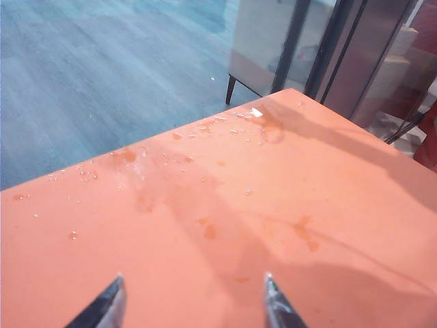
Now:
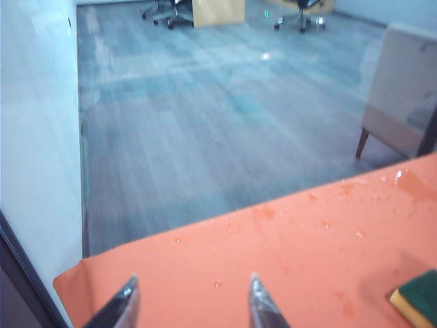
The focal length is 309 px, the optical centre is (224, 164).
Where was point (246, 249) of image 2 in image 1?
[106, 195]
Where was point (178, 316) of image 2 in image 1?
[25, 277]
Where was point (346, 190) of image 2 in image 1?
[206, 126]
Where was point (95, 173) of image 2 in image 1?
out of view
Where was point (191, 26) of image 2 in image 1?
out of view
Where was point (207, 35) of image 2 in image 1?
out of view
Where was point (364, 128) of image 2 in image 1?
[231, 74]
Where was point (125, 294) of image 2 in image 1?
on the gripper
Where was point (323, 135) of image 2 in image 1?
[196, 83]
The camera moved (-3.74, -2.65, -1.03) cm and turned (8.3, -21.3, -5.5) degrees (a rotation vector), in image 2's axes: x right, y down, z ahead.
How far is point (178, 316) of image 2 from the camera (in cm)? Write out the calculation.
Same point in image 1: (25, 277)
Lens distortion: small
Without the rotation = (25, 277) rotated by (-8.3, 21.3, 5.5) degrees = (145, 296)
Parallax in x = 145 - 178 = -33 px
Pixels from centre = 145 - 224 = -79 px
Depth = (focal length × move right - pixels from centre × move ahead) / parallax = (309 × (-3.74) - (-79) × (-1.03)) / (-33) = (-1155.66 - 81.37) / (-33) = -1237.03 / (-33) = 37.5 cm
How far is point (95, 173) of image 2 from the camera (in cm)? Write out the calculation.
Same point in image 1: out of view, so can't triangulate
Depth by eye ≈ 173.7 cm
